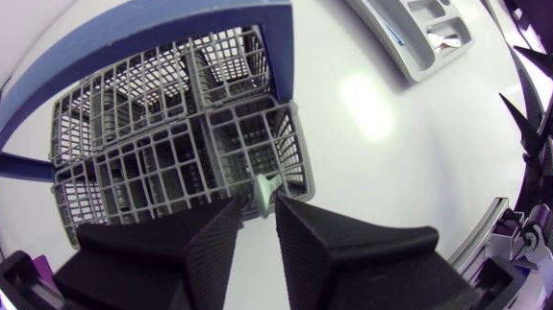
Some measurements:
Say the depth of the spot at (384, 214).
25.5cm

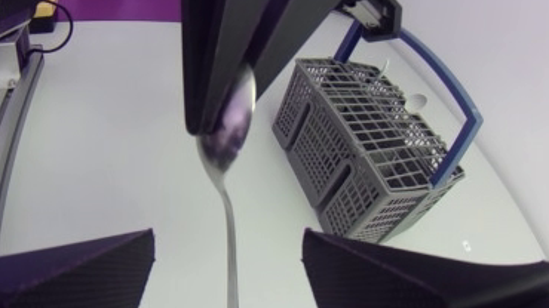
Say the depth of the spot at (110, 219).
31.5cm

